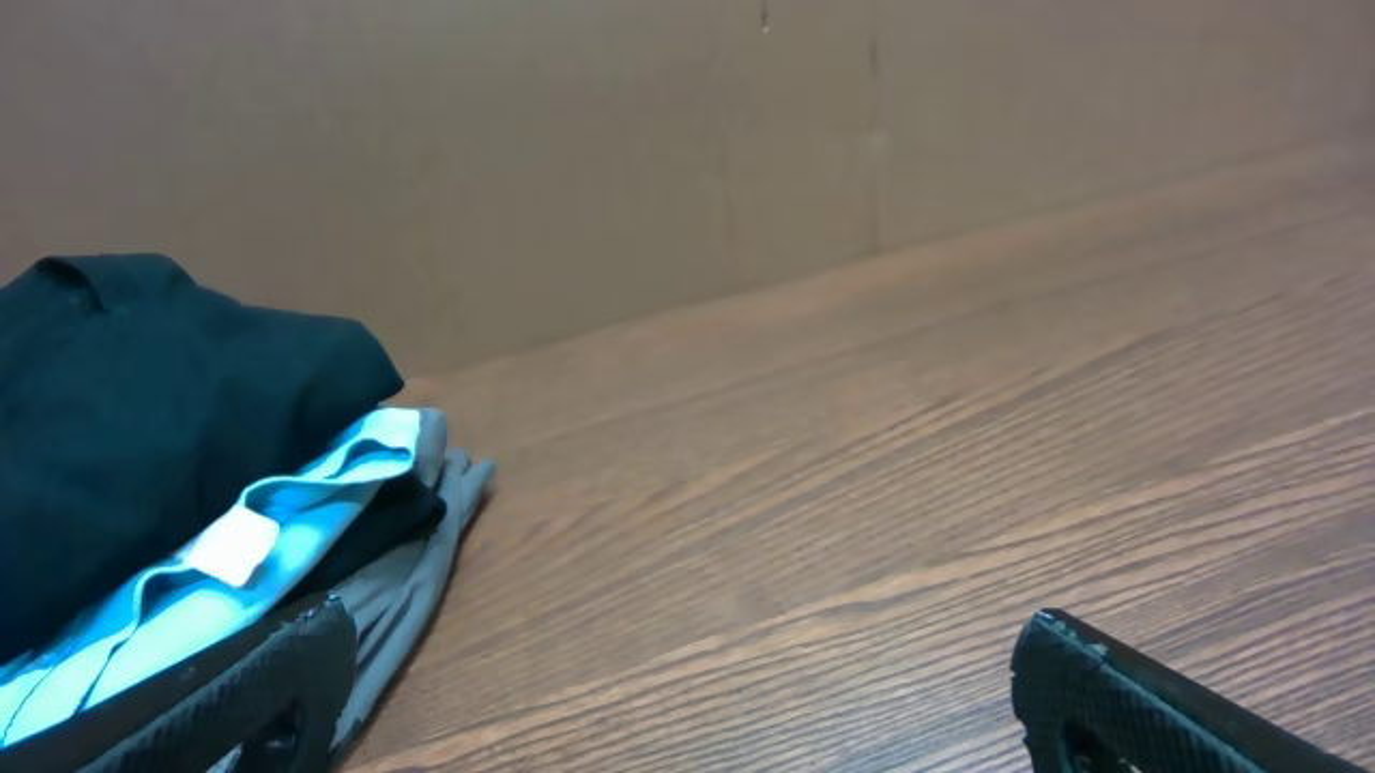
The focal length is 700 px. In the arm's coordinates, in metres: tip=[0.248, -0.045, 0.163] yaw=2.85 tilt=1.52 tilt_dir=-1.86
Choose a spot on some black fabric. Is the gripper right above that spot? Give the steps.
Black fabric: pixel (179, 394)
Going straight down, the gripper lands: below the picture
Gap right in the picture ≈ -0.210 m
Gap up in the picture ≈ 0.174 m
Picture right, in the arm's axes = (cos(yaw), sin(yaw)) = (cos(2.85), sin(2.85)) = (-0.958, 0.287)
Picture up, in the arm's axes = (-sin(yaw), cos(yaw)) = (-0.287, -0.958)
Move = gap right × picture right + gap up × picture up = -0.210 × (-0.958, 0.287) + 0.174 × (-0.287, -0.958) = (0.151, -0.227) m
Target = tip + move = (0.248, -0.045) + (0.151, -0.227) = (0.399, -0.272) m
Length of the move = √(0.151² + (-0.227)²) = 0.273 m
Lined up (within 0.02 m)? 0.273 ≥ 0.02, so no
